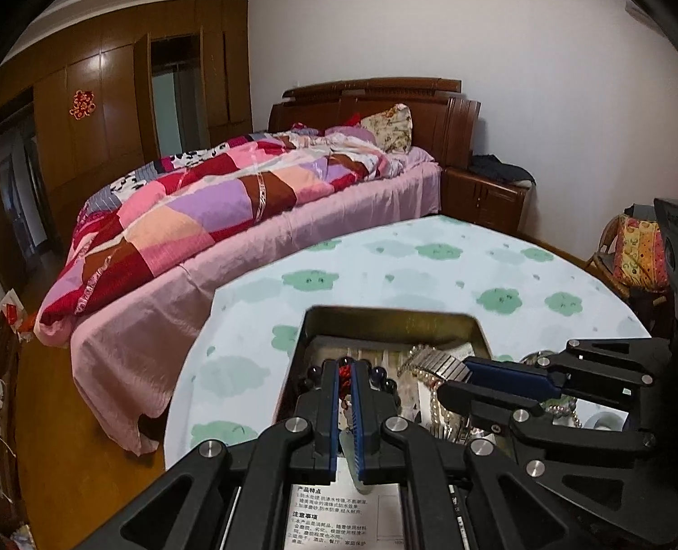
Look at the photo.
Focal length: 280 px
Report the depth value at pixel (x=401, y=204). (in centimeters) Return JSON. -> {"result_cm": 130.6}
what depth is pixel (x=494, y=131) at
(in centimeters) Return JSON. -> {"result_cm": 147.0}
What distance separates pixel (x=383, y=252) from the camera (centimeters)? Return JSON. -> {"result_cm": 38.2}
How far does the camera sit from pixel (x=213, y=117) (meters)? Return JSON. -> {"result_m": 2.610}
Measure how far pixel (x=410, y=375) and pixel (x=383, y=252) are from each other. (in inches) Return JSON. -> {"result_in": 7.9}
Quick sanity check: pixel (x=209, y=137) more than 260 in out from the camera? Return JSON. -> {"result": false}
